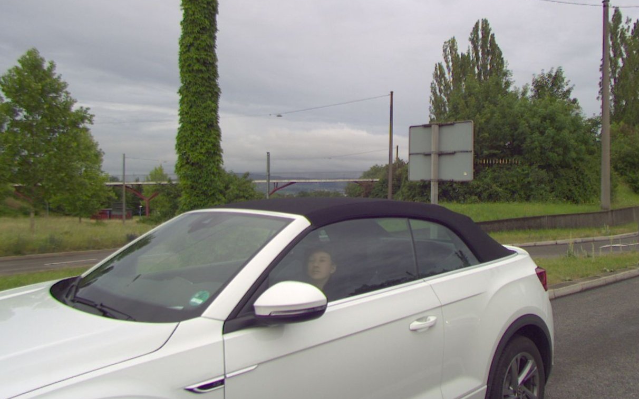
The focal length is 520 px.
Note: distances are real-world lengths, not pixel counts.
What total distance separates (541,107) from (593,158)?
474cm

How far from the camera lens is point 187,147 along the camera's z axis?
46.9ft

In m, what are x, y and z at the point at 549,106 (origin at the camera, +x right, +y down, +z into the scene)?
(14.53, -5.64, 32.57)

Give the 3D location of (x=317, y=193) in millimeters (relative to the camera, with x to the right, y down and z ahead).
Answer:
(-7, -33, 3129)

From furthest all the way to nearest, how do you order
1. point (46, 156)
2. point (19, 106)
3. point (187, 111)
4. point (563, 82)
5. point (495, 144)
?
point (563, 82)
point (495, 144)
point (19, 106)
point (46, 156)
point (187, 111)

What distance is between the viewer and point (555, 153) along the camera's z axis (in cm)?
3151

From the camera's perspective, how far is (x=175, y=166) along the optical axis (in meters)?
14.6

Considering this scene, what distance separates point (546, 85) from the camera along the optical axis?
36140mm

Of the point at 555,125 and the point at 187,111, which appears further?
the point at 555,125

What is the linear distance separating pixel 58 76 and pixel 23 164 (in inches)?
209

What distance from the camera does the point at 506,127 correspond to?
1280 inches

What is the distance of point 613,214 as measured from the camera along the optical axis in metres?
27.3

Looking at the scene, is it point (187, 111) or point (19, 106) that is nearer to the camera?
point (187, 111)

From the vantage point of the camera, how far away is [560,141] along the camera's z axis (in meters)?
32.1

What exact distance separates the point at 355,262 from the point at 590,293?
6413 millimetres

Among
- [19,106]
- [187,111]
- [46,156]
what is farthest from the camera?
[19,106]

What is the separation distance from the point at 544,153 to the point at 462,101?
618 cm

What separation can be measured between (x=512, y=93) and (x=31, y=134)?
3164 cm

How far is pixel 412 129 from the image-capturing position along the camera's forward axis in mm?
14637

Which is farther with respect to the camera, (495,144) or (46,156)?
(495,144)

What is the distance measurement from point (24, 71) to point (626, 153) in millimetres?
46400

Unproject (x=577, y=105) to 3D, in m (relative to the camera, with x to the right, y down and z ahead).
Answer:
(17.67, -6.25, 35.25)

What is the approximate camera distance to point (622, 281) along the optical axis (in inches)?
404
